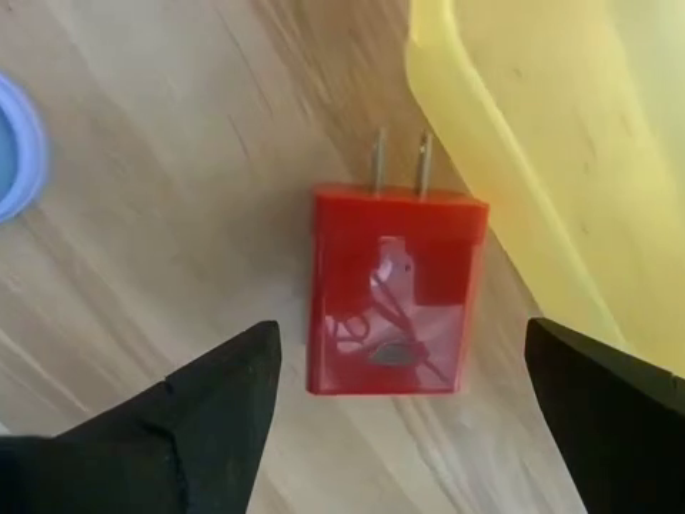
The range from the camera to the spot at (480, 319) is 159mm.
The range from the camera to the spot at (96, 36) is 124mm.
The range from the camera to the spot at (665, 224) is 156mm.
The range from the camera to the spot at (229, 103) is 132mm.
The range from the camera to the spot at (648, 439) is 65mm.
